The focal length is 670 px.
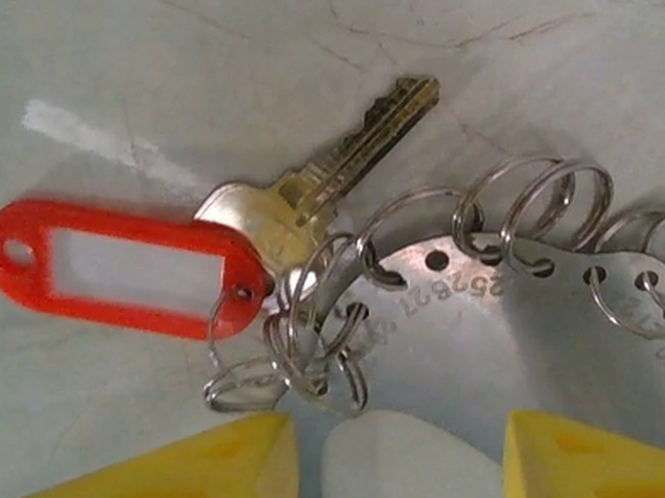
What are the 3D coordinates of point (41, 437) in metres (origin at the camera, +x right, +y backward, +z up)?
(-0.059, -0.144, -0.038)

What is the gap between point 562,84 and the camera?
105 mm

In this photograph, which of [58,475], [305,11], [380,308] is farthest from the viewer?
[58,475]

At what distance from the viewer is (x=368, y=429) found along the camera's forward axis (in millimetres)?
142

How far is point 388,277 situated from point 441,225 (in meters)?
0.014

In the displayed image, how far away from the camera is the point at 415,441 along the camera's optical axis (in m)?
0.143

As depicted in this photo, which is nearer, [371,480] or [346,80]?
[346,80]

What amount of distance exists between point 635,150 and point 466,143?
30 millimetres

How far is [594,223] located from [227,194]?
0.065 meters

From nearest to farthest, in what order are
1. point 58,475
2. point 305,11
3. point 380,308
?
point 305,11 → point 380,308 → point 58,475

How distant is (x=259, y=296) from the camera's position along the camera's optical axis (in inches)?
4.85

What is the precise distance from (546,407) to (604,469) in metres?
0.069

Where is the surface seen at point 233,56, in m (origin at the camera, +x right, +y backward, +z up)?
(-0.015, -0.104, 0.030)

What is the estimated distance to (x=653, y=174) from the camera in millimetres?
112

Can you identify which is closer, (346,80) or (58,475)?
(346,80)

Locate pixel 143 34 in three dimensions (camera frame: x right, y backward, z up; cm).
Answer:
(-2.9, -10.3, 3.3)

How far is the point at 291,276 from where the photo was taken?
0.123 m

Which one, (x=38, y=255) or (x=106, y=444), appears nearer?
(x=38, y=255)

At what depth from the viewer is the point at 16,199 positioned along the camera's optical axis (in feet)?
0.384

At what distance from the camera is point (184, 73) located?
0.106 m

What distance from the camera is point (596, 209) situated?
4.56 inches

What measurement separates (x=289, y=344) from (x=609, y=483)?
0.236 ft
